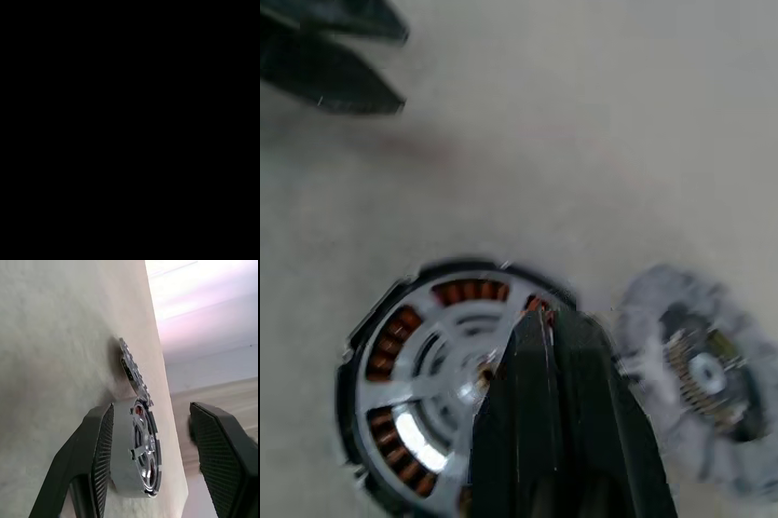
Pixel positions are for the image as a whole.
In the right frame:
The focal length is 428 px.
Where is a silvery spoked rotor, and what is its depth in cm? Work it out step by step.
Pixel: (445, 372)
Opposite edges: (365, 492), (496, 262)
Apparent size = sqrt((496 - 365)^2 + (492 - 262)^2) = 265 px
True size ≈ 8.0 cm
Depth = focal length * true size / apparent size = 428 * 8.0 / 265 = 12.9 cm
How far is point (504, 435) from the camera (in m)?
0.065
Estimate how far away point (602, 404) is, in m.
0.066
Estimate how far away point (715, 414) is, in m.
0.146
